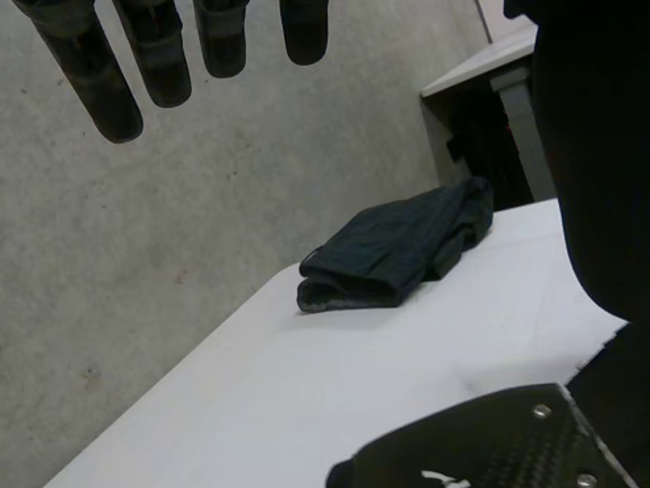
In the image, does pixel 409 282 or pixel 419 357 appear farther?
pixel 409 282

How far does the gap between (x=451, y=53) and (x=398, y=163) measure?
862 millimetres

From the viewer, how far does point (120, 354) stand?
72.8cm

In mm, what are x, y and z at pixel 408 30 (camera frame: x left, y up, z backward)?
(-292, 745, -1805)

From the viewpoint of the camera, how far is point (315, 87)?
126.8 centimetres

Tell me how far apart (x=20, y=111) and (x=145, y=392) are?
1.395ft

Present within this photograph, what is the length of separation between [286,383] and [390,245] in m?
0.224

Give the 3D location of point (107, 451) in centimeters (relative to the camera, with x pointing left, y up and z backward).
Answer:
(26.4, -25.3, -61.9)

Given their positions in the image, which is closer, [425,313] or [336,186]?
[425,313]

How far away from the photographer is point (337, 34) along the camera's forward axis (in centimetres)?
140.3

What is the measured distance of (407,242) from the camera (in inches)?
26.26

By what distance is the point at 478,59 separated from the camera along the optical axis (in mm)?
1976

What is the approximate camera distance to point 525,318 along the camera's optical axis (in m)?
0.489

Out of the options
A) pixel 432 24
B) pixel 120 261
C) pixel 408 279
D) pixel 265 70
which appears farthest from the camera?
pixel 432 24

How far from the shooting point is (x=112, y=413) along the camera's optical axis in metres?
0.701

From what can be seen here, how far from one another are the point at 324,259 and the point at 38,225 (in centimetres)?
38.2

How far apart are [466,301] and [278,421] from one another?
23.9 cm

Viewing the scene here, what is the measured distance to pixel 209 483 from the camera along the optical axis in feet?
1.521

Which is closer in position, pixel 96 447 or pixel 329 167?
pixel 96 447

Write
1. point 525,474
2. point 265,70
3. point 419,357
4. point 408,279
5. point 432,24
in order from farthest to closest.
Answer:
1. point 432,24
2. point 265,70
3. point 408,279
4. point 419,357
5. point 525,474

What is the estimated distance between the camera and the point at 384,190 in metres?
1.439

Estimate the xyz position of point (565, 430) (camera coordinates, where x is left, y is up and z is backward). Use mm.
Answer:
(-79, -62, -169)

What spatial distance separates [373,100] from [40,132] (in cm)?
98.8
